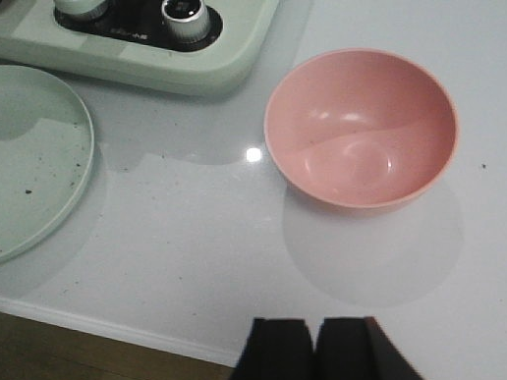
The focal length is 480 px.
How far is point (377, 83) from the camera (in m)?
0.371
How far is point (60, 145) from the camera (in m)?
0.395
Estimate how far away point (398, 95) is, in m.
0.372
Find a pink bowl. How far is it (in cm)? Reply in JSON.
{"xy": [362, 123], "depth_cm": 38.9}
